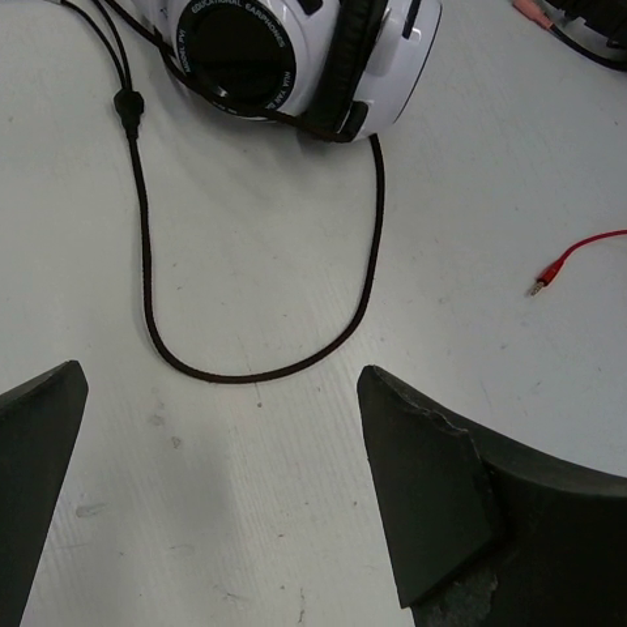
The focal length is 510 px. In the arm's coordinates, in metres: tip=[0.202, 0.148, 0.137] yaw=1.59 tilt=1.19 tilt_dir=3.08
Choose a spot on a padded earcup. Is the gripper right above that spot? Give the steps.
Padded earcup: pixel (327, 105)
Spot straight below the gripper: (178, 419)
Offset right in the picture: about 0.063 m
Offset up in the picture: about 0.157 m
Picture right, in the arm's axes = (cos(yaw), sin(yaw)) = (cos(1.59), sin(1.59)) = (-0.019, 1.000)
Picture up, in the arm's axes = (-sin(yaw), cos(yaw)) = (-1.000, -0.019)
Move = offset right * picture right + offset up * picture up = 0.063 * (-0.019, 1.000) + 0.157 * (-1.000, -0.019) = (-0.158, 0.060) m
New position = tip + move = (0.202, 0.148) + (-0.158, 0.060) = (0.044, 0.208) m
Length of the move = sqrt((-0.158)^2 + 0.060^2) = 0.169 m
Lined up (within 0.02 m)? 0.169 >= 0.02, so no
